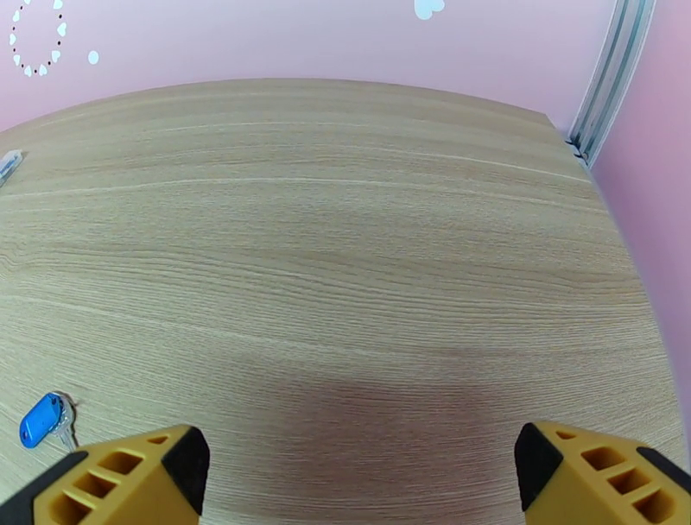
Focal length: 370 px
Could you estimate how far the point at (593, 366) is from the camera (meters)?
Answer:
That's 0.185 m.
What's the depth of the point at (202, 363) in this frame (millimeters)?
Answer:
Roughly 170 mm.
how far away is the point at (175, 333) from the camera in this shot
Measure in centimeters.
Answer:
17.8 cm.
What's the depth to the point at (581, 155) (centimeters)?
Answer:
Somewhere near 38.9 cm.
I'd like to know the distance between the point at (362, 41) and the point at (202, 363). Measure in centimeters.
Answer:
That's roughly 36.9 cm.
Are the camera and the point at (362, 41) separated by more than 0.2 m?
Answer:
Yes.
